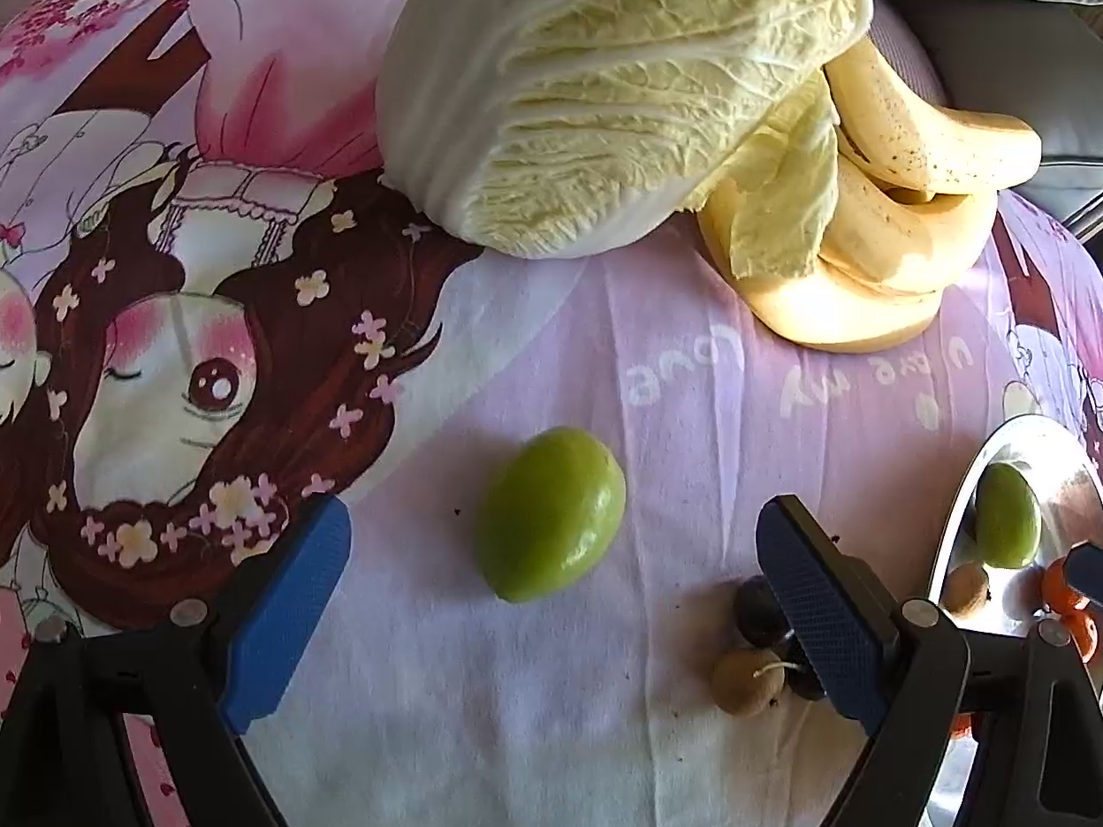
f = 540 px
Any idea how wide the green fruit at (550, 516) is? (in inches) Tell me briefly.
Something like 2.0 inches.
